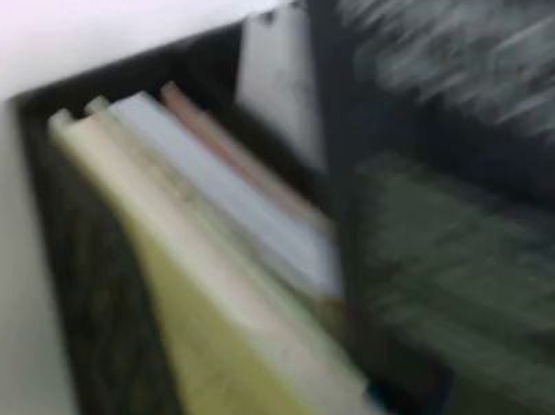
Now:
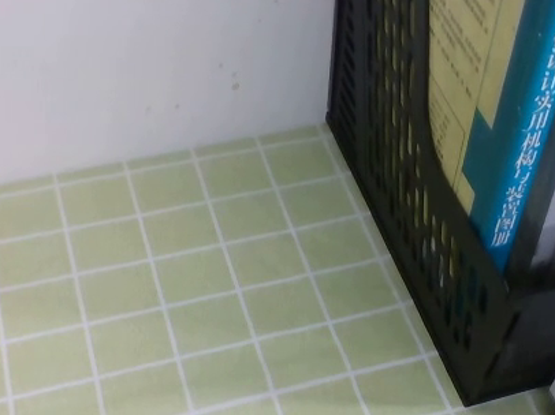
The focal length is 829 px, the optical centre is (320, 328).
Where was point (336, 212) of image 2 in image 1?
out of view
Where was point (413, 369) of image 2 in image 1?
out of view
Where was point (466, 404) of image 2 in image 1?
out of view
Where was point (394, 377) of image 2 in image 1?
out of view
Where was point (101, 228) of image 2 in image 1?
out of view
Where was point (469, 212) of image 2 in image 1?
out of view
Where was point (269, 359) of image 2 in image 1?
out of view
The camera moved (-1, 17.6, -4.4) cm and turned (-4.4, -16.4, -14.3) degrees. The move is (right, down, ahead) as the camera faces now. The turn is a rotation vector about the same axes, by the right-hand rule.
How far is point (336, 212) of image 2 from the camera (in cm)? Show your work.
In image 1: out of view, so can't triangulate
Estimated depth: about 59.6 cm
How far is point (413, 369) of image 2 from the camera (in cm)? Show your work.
In image 1: out of view, so can't triangulate
Estimated depth: about 51.7 cm
